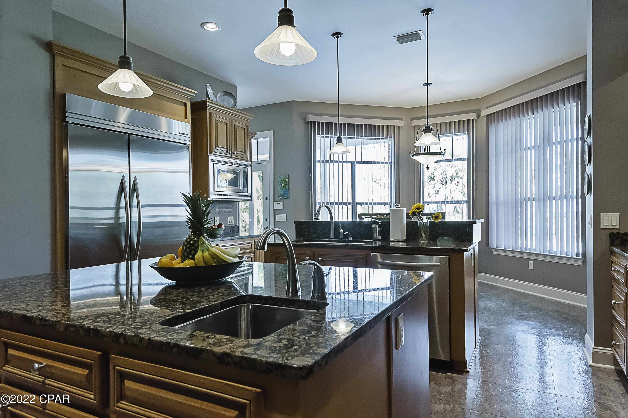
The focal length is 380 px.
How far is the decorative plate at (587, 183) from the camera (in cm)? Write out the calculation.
Edge pixels: (587, 172), (587, 195)
Real span ≈ 18.2 cm
Span in the image = 195 − 172 = 23 px
Depth = focal length × real span ÷ span in the image = 380 × 18.2 ÷ 23 = 300.7 cm
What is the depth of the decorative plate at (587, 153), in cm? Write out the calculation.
Edge pixels: (587, 141), (587, 165)
Real span ≈ 19.6 cm
Span in the image = 165 − 141 = 24 px
Depth = focal length × real span ÷ span in the image = 380 × 19.6 ÷ 24 = 310.3 cm
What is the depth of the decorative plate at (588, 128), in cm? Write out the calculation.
Edge pixels: (588, 114), (587, 138)
Real span ≈ 18.5 cm
Span in the image = √((588 − 587)² + (138 − 114)²) = 24 px
Depth = focal length × real span ÷ span in the image = 380 × 18.5 ÷ 24 = 292.9 cm
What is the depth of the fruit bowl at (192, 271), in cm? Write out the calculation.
Edge pixels: (149, 266), (246, 258)
Real span ≈ 41.4 cm
Span in the image = √((246 − 149)² + (266 − 258)²) = 97 px
Depth = focal length × real span ÷ span in the image = 380 × 41.4 ÷ 97 = 162.2 cm
